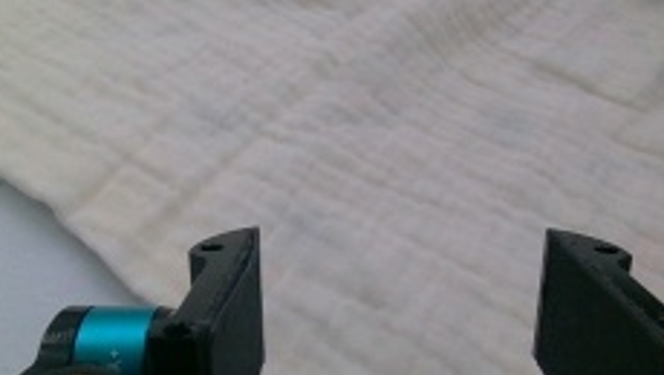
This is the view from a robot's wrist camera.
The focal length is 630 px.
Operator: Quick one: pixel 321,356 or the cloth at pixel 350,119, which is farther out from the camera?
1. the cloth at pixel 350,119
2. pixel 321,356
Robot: 1
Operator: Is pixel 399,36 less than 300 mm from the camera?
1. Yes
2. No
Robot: 1
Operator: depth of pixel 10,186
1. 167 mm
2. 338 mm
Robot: 1
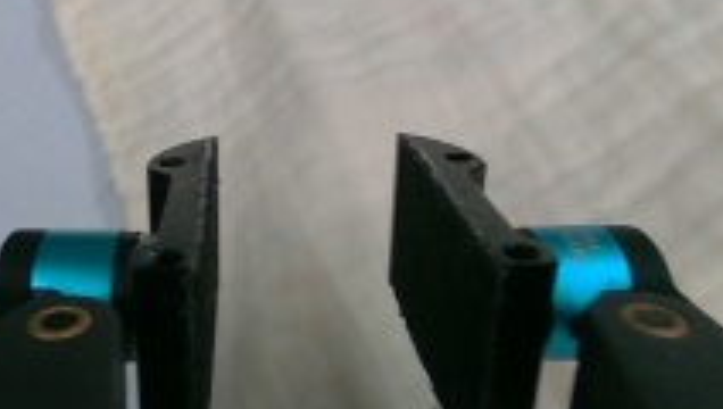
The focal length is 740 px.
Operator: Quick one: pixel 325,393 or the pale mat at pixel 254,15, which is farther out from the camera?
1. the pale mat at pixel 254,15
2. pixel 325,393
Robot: 1
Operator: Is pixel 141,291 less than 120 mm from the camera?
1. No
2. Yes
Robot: 2
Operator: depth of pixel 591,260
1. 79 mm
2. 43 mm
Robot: 1
